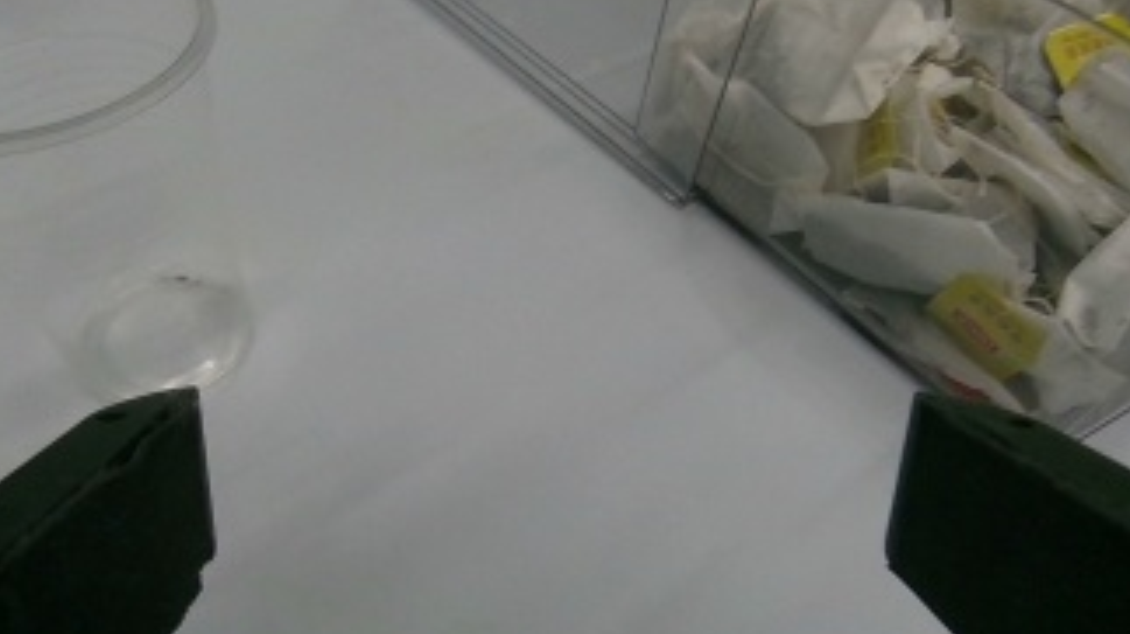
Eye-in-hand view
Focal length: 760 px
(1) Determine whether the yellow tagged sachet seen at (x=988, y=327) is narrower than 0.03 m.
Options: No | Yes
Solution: Yes
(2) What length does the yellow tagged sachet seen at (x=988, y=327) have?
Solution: 0.028 m.
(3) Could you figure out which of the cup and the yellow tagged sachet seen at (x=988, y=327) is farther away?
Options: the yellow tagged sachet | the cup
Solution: the yellow tagged sachet
